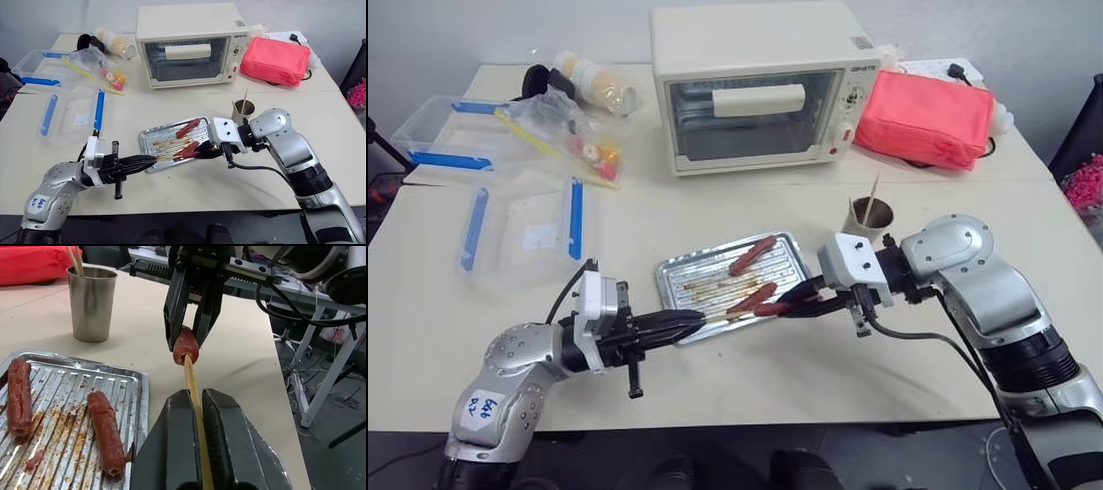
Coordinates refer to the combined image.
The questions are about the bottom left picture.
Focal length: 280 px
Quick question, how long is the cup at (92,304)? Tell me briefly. It's 10.4 centimeters long.
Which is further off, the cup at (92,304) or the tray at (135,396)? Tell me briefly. Probably the cup.
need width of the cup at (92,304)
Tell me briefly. About 5.3 centimeters across.
